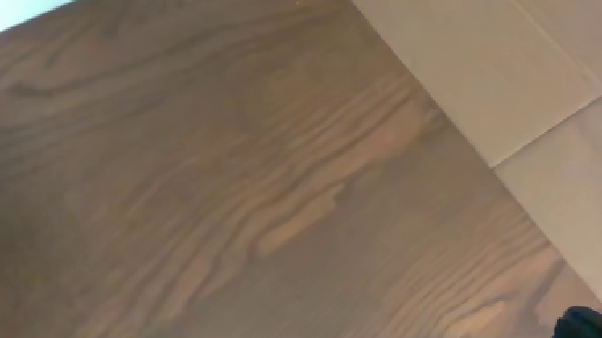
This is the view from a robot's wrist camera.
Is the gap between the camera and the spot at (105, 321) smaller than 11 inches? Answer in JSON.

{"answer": false}

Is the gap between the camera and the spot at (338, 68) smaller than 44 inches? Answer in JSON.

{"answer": true}

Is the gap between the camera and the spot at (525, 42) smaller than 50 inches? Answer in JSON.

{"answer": true}

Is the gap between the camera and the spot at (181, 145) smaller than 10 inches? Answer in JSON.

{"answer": false}

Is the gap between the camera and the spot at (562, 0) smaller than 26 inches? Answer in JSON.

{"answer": true}

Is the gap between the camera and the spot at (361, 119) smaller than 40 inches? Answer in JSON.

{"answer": true}

